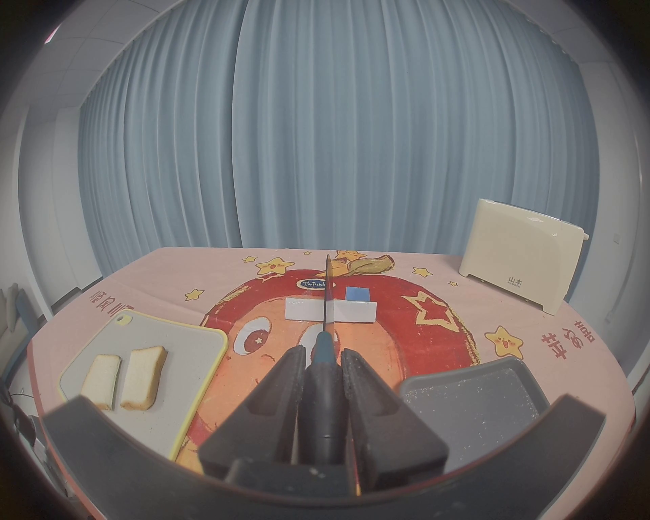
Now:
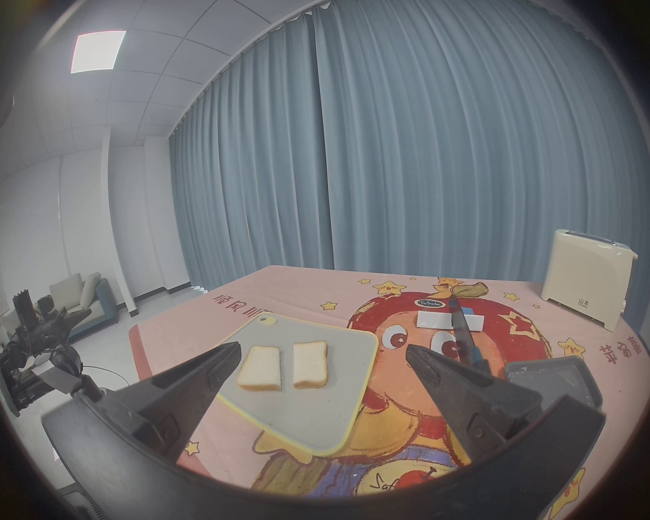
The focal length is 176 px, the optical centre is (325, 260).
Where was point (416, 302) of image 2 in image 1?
[299, 283]
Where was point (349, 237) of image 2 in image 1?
[256, 210]
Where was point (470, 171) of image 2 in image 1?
[389, 141]
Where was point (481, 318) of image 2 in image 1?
[374, 304]
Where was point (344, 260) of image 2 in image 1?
[251, 235]
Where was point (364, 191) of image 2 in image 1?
[271, 158]
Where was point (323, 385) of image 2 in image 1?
[148, 407]
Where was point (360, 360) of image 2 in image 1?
[195, 373]
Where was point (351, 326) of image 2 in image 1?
[205, 322]
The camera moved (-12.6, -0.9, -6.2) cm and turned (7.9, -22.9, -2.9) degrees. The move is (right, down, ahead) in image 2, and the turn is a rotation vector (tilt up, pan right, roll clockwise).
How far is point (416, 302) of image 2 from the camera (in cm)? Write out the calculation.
Match in image 1: (299, 283)
Lens distortion: too large to triangulate
Depth by eye ≈ 35.2 cm
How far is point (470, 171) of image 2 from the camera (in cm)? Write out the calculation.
Match in image 1: (389, 141)
Lens distortion: too large to triangulate
Depth by eye ≈ 65.9 cm
